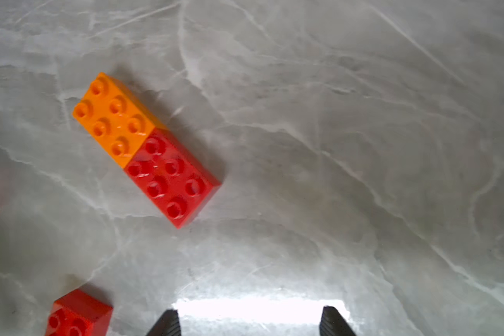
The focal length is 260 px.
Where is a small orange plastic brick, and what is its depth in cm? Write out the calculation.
Location: (111, 113)
Endpoints: (88, 90), (141, 145)
Size in pixels = √((141 - 88)² + (145 - 90)²) = 76 px
True size ≈ 4.5 cm
Depth = focal length · true size / size in pixels = 260 · 4.5 / 76 = 15.4 cm
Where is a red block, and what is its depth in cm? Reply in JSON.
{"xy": [80, 316], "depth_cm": 16.7}
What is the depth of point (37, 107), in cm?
19.0
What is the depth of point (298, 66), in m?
0.154
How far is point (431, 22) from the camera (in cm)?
14.0
